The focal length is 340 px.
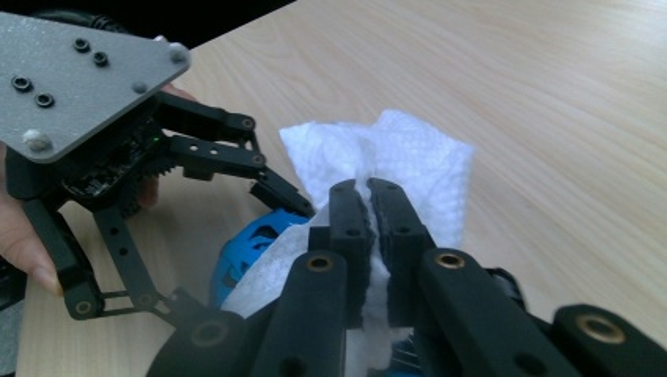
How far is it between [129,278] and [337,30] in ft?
0.98

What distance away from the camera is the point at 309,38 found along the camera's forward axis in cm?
35.0

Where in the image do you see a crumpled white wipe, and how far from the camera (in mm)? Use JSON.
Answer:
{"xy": [409, 165], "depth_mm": 109}

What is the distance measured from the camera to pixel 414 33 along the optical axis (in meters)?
0.31

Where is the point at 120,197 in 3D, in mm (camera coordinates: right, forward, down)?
(-98, 157, 4)

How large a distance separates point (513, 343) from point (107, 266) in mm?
249

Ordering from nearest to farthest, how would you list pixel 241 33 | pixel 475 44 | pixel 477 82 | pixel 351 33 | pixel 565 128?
pixel 565 128 → pixel 477 82 → pixel 475 44 → pixel 351 33 → pixel 241 33

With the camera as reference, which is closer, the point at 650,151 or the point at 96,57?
the point at 96,57

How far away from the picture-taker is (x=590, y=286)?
155mm

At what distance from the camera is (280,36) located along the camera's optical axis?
0.36 m

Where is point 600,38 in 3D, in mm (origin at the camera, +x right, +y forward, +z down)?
(202, 257, -113)

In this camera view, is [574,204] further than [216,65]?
No

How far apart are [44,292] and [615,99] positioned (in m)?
0.39

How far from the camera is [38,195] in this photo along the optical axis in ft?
0.45

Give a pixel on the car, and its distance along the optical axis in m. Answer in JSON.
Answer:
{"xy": [252, 242], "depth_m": 0.186}

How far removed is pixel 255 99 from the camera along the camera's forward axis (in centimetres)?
30.4

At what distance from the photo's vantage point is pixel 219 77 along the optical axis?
1.122 feet

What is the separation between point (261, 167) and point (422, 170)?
3.97 inches

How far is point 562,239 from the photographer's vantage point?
6.74 inches
